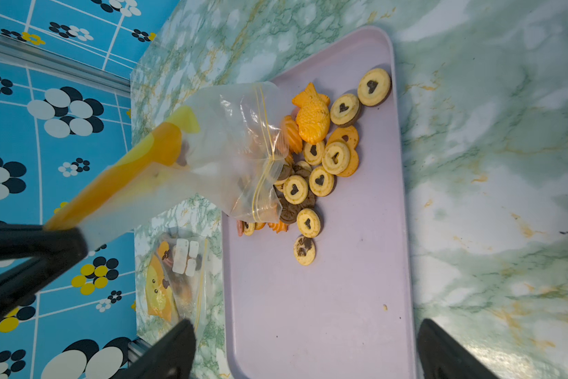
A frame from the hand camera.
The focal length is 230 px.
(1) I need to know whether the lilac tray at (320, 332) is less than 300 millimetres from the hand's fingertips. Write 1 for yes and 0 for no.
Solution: 1
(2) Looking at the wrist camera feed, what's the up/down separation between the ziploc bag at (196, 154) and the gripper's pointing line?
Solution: 35 millimetres up
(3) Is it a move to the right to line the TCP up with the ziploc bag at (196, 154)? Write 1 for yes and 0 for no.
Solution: 0
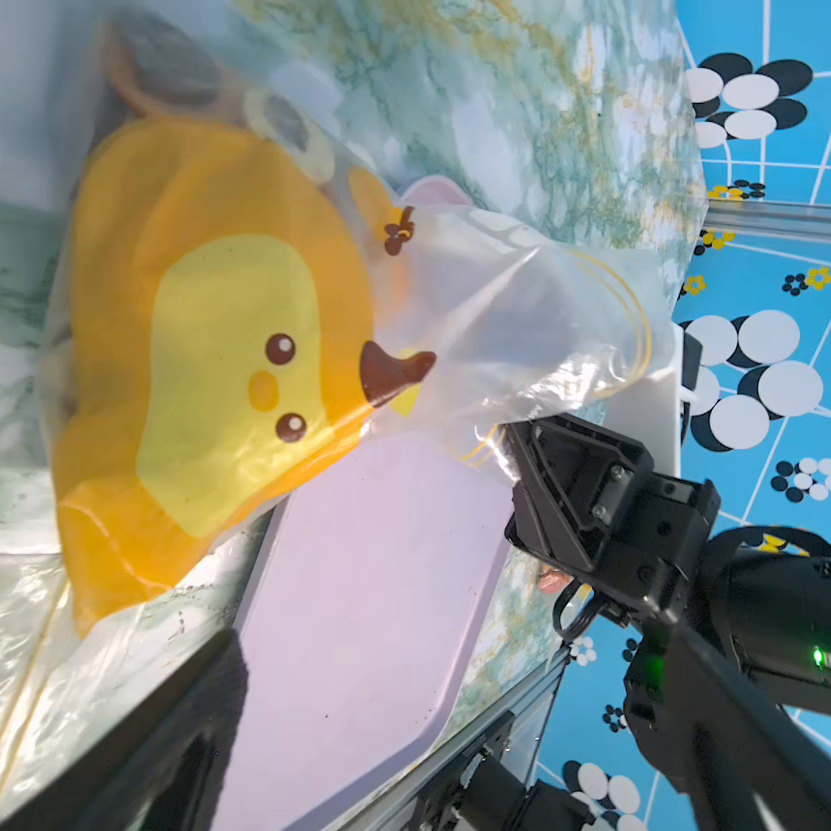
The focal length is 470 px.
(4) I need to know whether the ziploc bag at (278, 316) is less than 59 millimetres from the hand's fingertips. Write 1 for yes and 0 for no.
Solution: 0
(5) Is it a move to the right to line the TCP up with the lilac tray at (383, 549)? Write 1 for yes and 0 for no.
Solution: 0
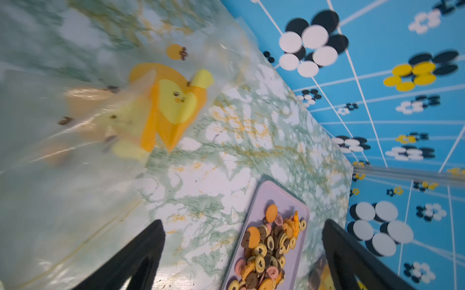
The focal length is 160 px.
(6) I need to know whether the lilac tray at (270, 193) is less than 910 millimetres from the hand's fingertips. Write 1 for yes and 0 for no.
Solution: 1
